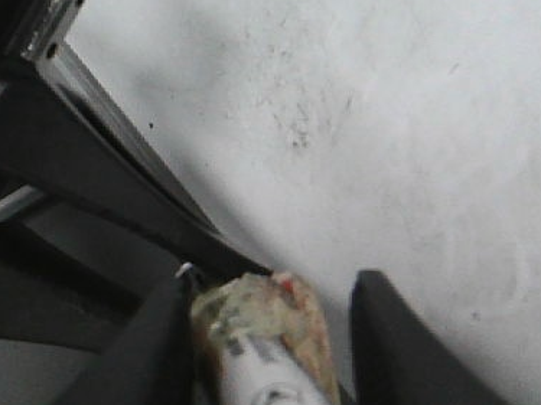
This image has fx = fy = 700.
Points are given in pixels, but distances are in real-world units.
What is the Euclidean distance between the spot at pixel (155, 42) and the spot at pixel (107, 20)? 3.7 centimetres
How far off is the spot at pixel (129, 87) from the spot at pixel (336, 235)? 12.6 centimetres
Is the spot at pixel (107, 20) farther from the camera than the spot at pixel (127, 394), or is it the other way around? the spot at pixel (107, 20)
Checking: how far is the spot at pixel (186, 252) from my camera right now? 15.4 centimetres
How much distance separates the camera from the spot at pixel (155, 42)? 29.1 centimetres
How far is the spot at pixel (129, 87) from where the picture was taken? 30.6 centimetres
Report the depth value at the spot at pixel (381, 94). 21.8 centimetres
